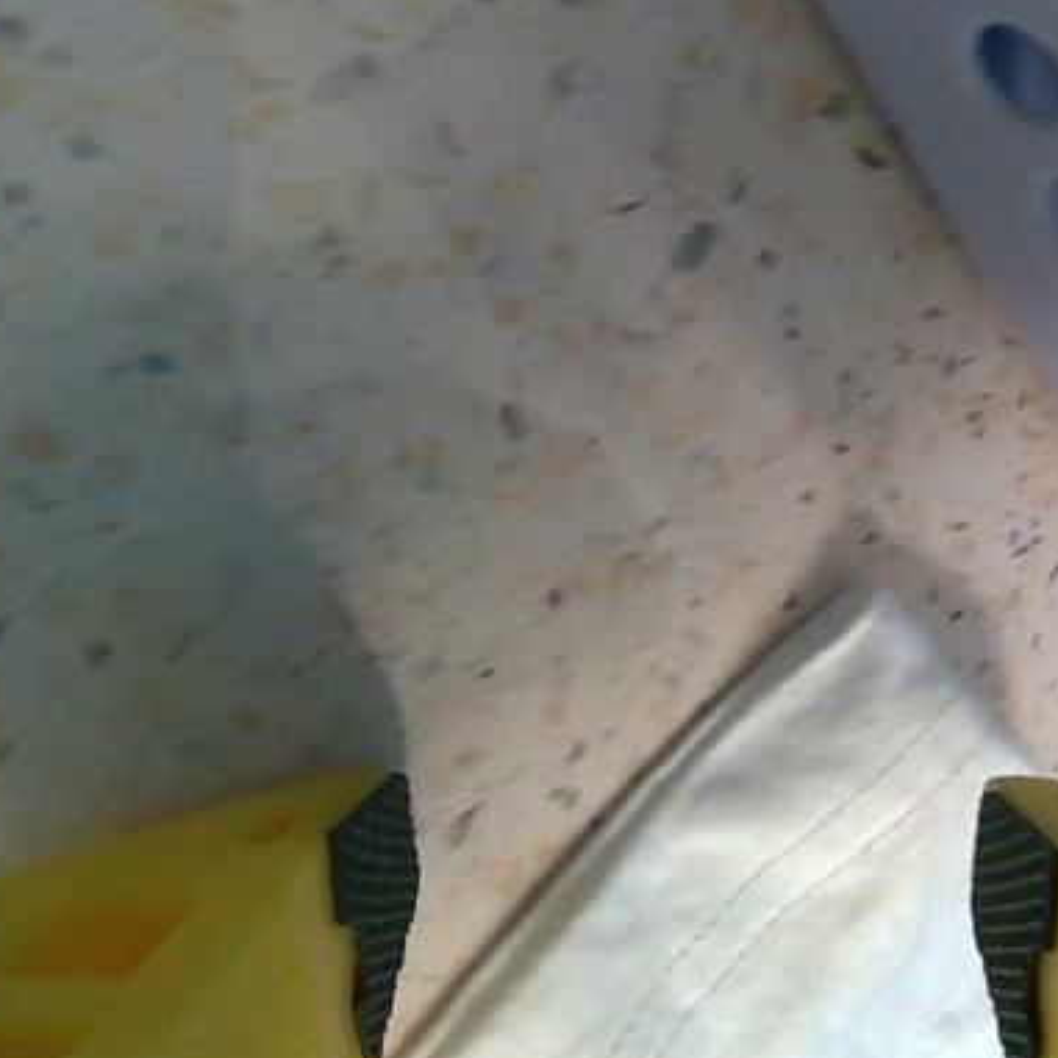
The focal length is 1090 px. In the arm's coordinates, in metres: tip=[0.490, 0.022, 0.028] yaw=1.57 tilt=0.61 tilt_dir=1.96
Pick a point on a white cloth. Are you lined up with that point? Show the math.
White cloth: pixel (762, 934)
Where the gripper would land if it went straight down: (605, 752)
Gap right in the image: about 0.019 m
Gap up in the image: about -0.030 m
Image right, in the arm's axes = (cos(yaw), sin(yaw)) = (cos(1.57), sin(1.57)) = (0.001, 1.000)
Image up, in the arm's axes = (-sin(yaw), cos(yaw)) = (-1.000, 0.001)
Move = gap right * image right + gap up * image up = 0.019 * (0.001, 1.000) + (-0.030) * (-1.000, 0.001) = (0.030, 0.019) m
New position = tip + move = (0.490, 0.022) + (0.030, 0.019) = (0.520, 0.041) m
Distance to move = sqrt(0.030^2 + 0.019^2) = 0.036 m
Lined up (within 0.02 m)? 0.036 >= 0.02, so no
